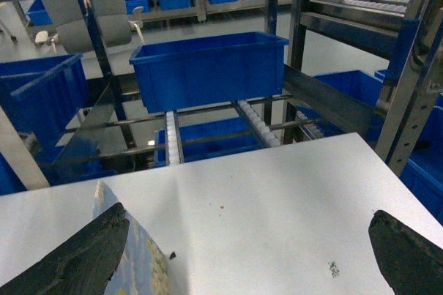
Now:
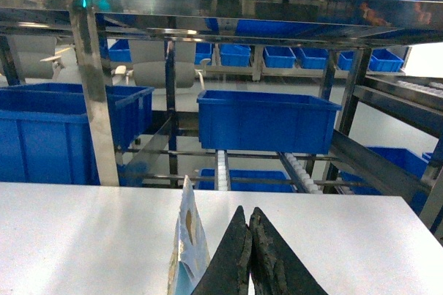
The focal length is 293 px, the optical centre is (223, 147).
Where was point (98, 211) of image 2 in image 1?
[28, 222]
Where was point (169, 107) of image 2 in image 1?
[106, 72]
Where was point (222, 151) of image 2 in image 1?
[171, 113]
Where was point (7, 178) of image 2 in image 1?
out of view
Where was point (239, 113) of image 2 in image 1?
[180, 68]
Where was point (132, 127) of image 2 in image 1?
[63, 105]
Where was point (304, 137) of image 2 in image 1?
[254, 80]
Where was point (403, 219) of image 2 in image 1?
[361, 158]
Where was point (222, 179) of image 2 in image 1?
[172, 147]
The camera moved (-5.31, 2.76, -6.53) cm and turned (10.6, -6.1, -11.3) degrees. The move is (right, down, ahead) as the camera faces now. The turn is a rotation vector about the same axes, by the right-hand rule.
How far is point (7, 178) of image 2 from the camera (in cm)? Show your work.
In image 1: out of view, so can't triangulate
Estimated depth ~ 62.9 cm
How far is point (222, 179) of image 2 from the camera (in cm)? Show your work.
In image 1: (172, 147)
Lens distortion: small
Corrected for the turn = (172, 147) rotated by (-10.6, 6.1, 11.3) degrees = (199, 194)
Disparity in x = 199 - 222 = -23 px
Pixels from centre = 199 - 223 = -24 px
Depth = (focal length * move right - pixels from centre * move ahead) / disparity = (293 * (-5.31) - (-24) * (-6.53)) / (-23) = (-1555.83 - 156.72) / (-23) = -1712.55 / (-23) = 74.5 cm
